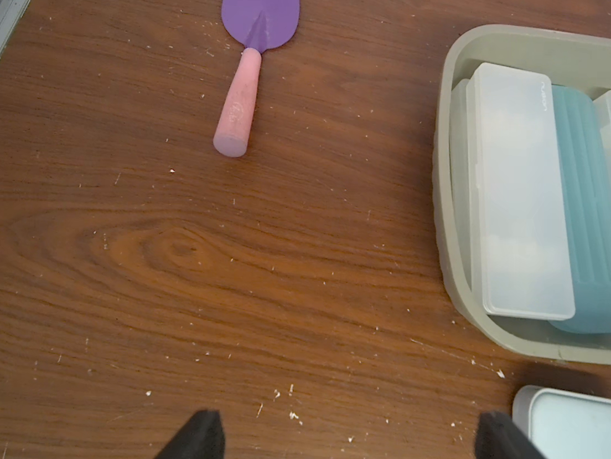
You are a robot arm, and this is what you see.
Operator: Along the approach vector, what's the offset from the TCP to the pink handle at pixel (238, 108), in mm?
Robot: 240 millimeters.
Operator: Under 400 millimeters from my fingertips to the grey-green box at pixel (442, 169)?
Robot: Yes.
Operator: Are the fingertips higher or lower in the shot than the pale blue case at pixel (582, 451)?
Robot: Higher.
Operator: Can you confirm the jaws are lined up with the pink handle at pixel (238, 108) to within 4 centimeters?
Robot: No.
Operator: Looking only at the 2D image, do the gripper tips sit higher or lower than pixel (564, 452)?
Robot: Higher.
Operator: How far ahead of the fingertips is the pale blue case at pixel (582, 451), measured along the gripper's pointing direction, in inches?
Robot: 4.0 inches.
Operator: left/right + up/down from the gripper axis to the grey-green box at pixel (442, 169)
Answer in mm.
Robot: Right 71 millimeters, down 22 millimeters.
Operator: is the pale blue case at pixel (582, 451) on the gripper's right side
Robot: Yes.
